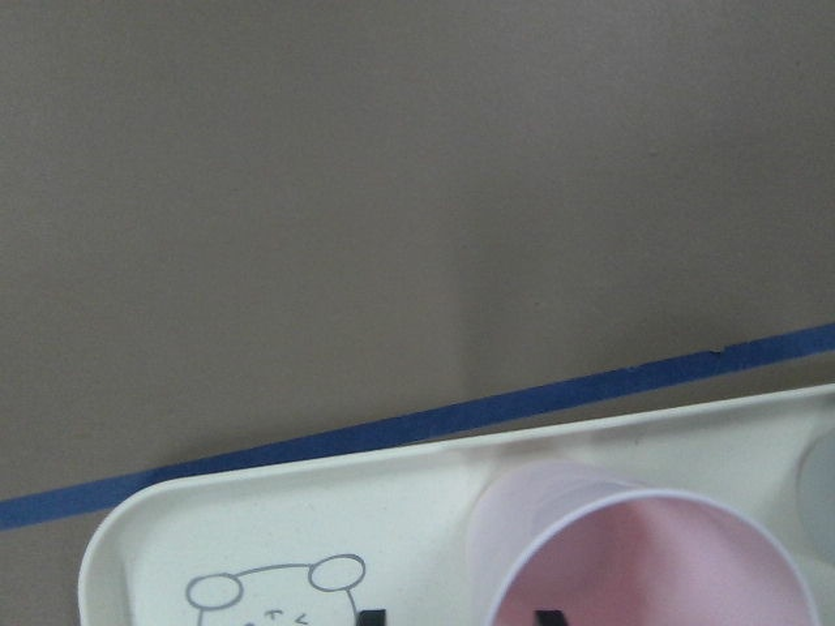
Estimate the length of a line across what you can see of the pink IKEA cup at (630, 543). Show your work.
Actual size ≈ 9.1 cm
Endpoints: (467, 543), (778, 543)
Size in the image = 778 - 467 = 311 px
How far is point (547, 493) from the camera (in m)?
0.18
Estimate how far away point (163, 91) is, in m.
0.21
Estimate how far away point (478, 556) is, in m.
0.19
